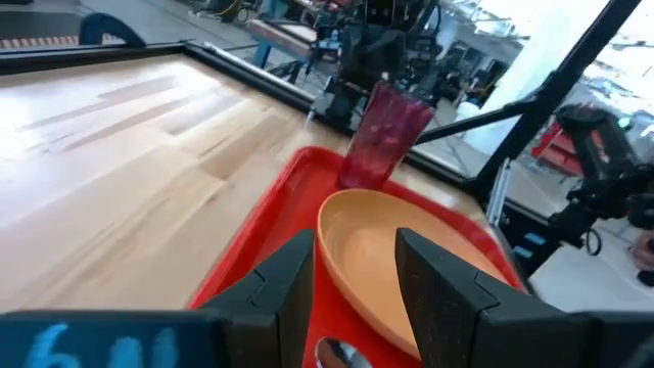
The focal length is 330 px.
If the end effector travels 0.1 metres straight along where it's pointed, does it stop short of the cup located at (399, 113)?
[A] Yes [B] No

[A]

Which way is the cup located at (399, 113), left or right of the gripper jaws?
[A] right [B] left

[A]

